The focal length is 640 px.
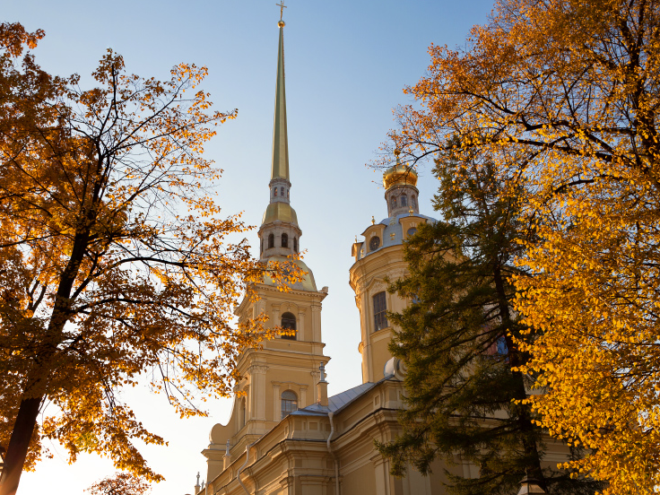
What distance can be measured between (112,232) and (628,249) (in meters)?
7.35

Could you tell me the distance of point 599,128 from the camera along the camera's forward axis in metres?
9.24

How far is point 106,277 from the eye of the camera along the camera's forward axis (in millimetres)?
9912

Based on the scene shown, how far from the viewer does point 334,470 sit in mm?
22881

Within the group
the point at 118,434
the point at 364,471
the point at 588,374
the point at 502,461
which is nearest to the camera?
the point at 588,374

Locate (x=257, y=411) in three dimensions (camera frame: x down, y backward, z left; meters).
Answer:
(8.23, -31.98, 3.63)

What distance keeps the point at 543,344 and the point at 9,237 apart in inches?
350

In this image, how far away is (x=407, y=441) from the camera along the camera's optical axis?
46.6ft

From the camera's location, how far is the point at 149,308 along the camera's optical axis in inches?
385

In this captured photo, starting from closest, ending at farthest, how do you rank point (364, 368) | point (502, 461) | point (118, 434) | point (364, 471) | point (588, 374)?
point (588, 374) < point (118, 434) < point (502, 461) < point (364, 471) < point (364, 368)

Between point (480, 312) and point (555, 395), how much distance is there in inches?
206

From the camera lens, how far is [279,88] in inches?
1907

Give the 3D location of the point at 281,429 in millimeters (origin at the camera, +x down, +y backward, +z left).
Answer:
(7160, -24939, 1917)

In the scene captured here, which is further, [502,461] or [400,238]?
[400,238]

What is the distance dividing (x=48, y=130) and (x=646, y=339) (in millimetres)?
9042

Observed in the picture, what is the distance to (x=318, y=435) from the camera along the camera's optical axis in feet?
77.1

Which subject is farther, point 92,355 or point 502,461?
point 502,461

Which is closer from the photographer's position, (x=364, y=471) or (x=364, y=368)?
(x=364, y=471)

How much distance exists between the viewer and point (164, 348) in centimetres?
952

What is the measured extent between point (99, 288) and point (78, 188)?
1.81m

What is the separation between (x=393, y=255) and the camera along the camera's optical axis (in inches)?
1129

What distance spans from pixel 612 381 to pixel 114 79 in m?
8.71

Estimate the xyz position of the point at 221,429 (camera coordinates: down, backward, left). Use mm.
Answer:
(10894, -38097, 6532)
